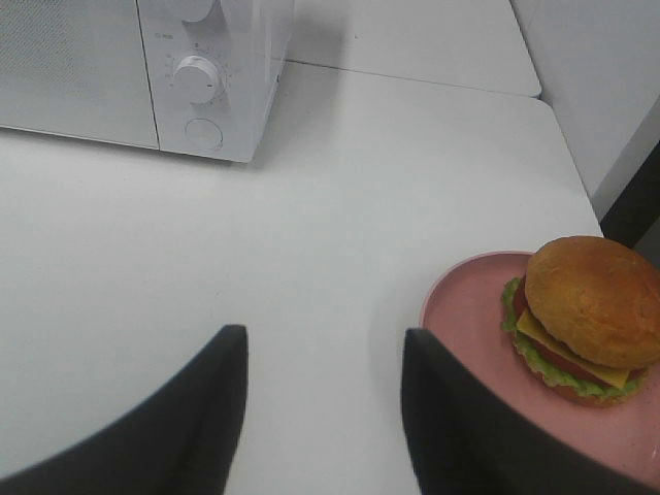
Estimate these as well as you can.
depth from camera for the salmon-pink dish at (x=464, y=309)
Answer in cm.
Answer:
40.9 cm
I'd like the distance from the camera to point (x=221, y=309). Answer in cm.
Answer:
41.8 cm
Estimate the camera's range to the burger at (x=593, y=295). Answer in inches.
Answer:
12.9 in
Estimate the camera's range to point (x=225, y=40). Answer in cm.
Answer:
42.2 cm
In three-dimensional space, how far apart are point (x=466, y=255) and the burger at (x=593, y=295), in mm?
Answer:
150 mm
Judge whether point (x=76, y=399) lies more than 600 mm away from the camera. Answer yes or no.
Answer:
no
